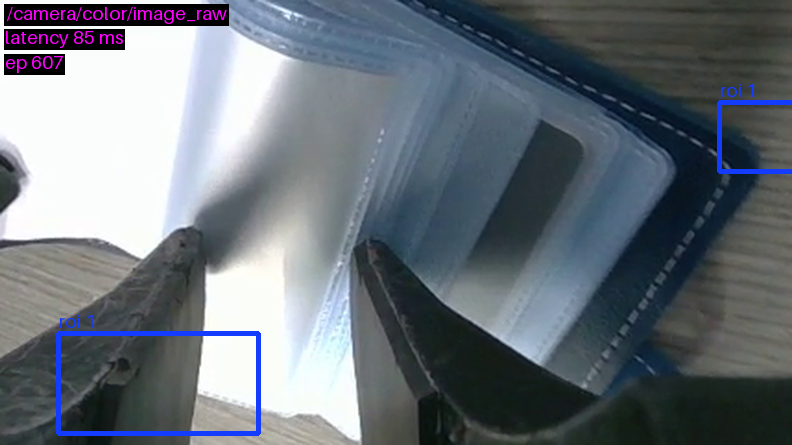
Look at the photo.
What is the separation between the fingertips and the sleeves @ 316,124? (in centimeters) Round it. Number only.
3
